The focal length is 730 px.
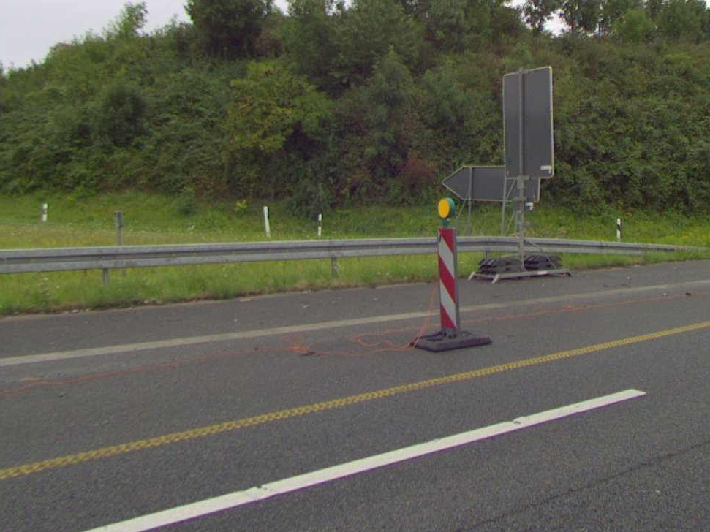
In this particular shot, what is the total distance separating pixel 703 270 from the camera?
15.5 m

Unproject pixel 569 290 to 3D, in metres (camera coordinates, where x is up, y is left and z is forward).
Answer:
(-0.38, -3.54, 11.86)

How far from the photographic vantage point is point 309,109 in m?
33.8

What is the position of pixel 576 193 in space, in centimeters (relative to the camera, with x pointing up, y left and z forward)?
(329, -1045, 3363)

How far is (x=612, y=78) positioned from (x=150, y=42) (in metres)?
29.4

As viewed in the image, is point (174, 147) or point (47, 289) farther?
point (174, 147)

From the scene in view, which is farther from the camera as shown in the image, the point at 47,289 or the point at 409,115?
the point at 409,115

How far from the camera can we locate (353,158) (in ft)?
111

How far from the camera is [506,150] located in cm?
1429

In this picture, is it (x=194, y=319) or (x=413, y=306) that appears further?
(x=413, y=306)

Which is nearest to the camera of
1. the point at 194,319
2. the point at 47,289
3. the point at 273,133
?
the point at 194,319

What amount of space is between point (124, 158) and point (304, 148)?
29.2 ft

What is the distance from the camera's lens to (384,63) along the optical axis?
37.0m

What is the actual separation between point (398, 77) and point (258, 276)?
2289 centimetres

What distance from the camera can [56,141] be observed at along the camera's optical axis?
121 feet

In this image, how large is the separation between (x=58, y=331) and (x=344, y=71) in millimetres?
30545

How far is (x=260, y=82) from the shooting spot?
33.2 metres

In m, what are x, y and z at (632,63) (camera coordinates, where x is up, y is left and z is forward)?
(12.28, -17.52, 44.35)

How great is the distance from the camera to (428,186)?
110 ft

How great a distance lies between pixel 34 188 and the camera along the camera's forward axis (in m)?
36.9

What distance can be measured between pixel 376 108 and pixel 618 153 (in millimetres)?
12199

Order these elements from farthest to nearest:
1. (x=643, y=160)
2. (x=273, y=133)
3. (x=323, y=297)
(x=643, y=160), (x=273, y=133), (x=323, y=297)

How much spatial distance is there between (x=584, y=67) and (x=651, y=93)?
4266mm
